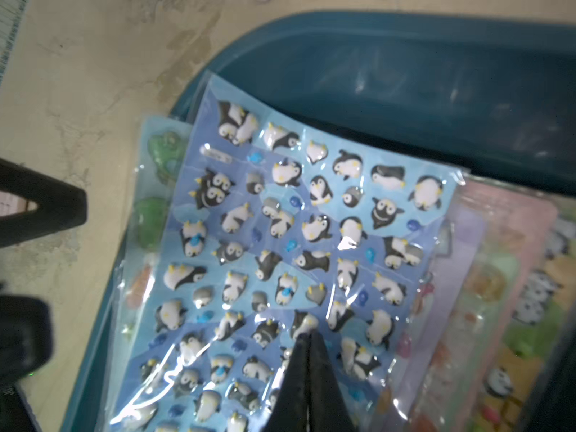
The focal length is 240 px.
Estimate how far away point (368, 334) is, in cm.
9.3
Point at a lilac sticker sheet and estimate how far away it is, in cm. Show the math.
Location: (305, 219)
Opposite edges: (161, 251), (397, 341)
Span in pixels = √((397 - 161)² + (341 - 251)²) = 253 px
Actual span ≈ 9.9 cm
Depth = focal length · actual span / span in pixels = 240 · 9.9 / 253 = 9.4 cm
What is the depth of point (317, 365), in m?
0.076
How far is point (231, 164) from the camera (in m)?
0.101
